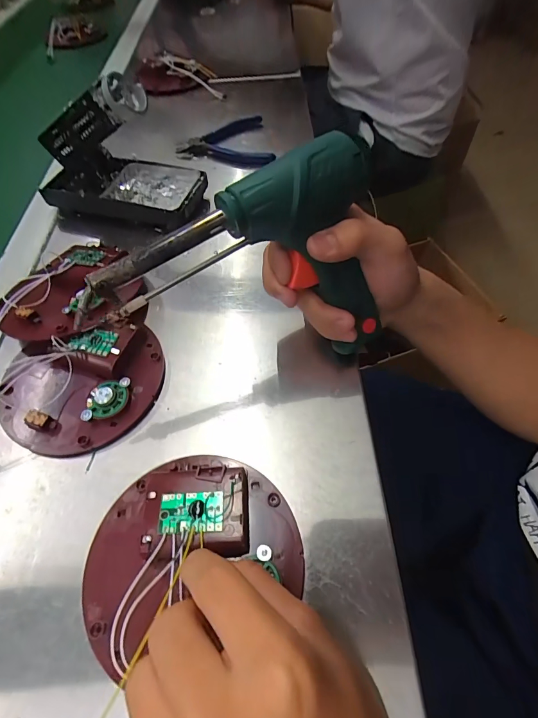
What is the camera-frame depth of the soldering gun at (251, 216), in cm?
23.2
